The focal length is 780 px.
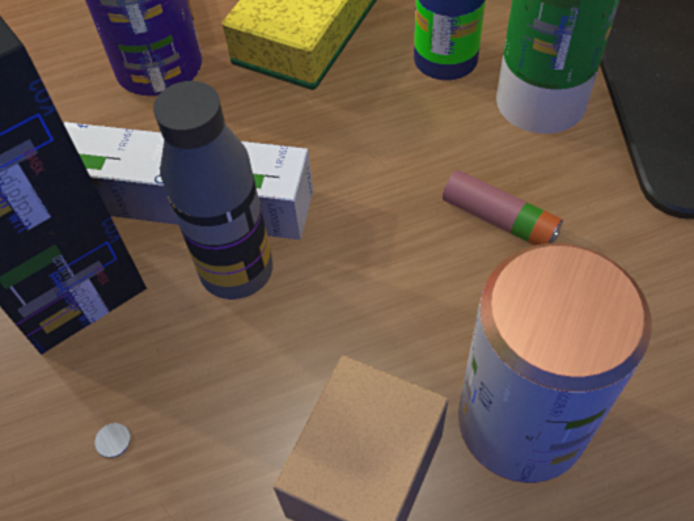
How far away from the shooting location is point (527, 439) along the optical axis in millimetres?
338

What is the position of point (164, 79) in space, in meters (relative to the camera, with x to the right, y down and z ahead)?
(-0.124, -0.123, 0.527)

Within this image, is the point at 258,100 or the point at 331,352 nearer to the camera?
the point at 331,352

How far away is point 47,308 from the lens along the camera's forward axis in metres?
0.41

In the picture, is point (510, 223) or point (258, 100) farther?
point (258, 100)

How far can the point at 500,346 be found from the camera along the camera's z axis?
29.8 cm

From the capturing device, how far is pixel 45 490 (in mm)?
398

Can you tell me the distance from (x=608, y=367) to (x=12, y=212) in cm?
26.6

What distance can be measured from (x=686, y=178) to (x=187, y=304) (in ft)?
1.01

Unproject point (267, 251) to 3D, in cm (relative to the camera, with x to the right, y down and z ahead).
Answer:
(-4.5, -0.5, 44.5)

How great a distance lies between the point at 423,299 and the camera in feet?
1.47

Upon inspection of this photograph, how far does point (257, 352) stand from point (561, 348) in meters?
0.19

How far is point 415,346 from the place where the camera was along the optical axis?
43.3 centimetres

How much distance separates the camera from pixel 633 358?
293 mm

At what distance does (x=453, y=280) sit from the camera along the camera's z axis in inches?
17.89

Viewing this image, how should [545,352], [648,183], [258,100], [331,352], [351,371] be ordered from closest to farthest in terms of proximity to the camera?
[545,352] < [351,371] < [331,352] < [648,183] < [258,100]

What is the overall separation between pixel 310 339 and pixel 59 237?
0.14 metres
